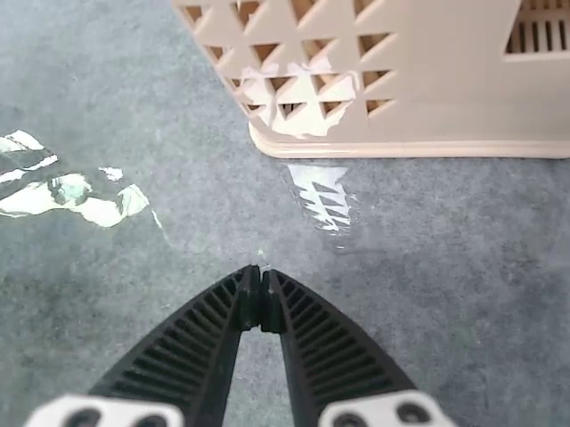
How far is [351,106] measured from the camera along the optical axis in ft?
0.48

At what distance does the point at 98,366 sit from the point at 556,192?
201 millimetres

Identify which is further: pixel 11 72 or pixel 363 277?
pixel 11 72

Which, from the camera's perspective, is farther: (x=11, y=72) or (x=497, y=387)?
(x=11, y=72)

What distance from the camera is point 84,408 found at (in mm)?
69

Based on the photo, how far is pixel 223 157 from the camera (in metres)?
0.20

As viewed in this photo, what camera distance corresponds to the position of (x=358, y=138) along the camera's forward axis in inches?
6.54

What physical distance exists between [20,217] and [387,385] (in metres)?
0.21

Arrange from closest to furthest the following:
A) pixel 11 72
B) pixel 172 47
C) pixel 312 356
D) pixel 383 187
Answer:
pixel 312 356 < pixel 383 187 < pixel 172 47 < pixel 11 72

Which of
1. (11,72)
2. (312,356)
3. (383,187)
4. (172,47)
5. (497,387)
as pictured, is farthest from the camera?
(11,72)

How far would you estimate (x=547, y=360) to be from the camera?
0.449 feet

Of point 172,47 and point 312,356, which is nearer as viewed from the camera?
point 312,356

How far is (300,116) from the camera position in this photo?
156mm

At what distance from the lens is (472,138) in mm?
158

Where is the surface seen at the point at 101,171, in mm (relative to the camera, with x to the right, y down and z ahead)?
(-100, -22, 211)

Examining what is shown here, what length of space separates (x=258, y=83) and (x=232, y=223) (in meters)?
0.07

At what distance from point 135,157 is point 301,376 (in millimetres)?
163

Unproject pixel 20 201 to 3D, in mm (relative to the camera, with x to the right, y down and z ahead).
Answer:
(-148, -7, 217)

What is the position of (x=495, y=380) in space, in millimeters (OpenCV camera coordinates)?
(69, 57, 139)

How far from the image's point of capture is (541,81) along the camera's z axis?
0.12 meters

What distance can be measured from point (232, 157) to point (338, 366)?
0.13 metres

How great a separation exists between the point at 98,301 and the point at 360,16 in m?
0.16

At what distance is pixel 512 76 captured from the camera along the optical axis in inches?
4.70
